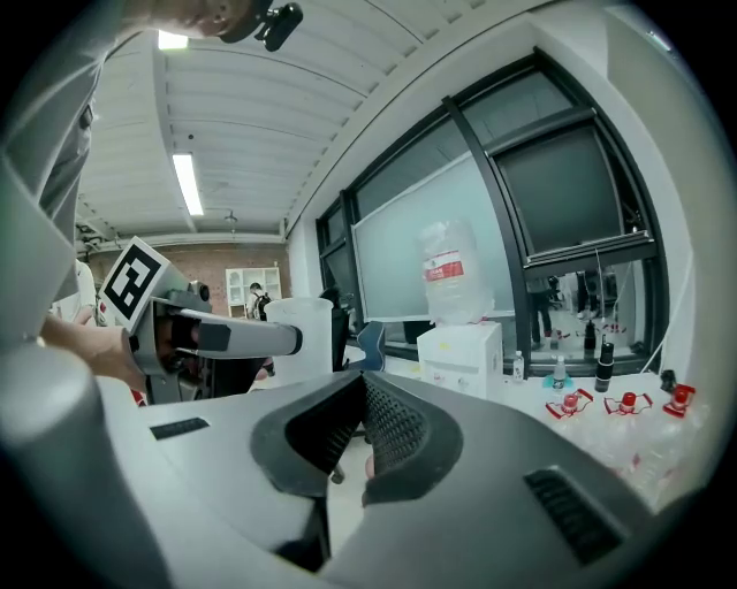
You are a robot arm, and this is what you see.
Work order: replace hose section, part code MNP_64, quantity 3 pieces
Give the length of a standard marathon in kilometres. About 42.2 kilometres
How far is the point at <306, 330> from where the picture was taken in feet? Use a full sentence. The distance between the lens and the point at <306, 330> is 0.5 feet.
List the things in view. Gripper jaws, square marker, water dispenser, bottles, windows, ceiling lights, person
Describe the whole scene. A fisheye view looks past a gripper with dark, textured jaws into a white-walled room with a ribbed ceiling and bright lights. On the right, dark-framed windows stand behind a white water dispenser with a large clear bottle on top, along with smaller bottles and clear containers with red caps and handles. On the left, part of a person is close to the camera, near another device carrying a black-and-white square marker.
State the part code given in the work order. The part code is MNP_64.
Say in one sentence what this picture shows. It shows a gripper's view of an indoor workspace with a water dispenser by dark-framed windows and a person close by on the left.
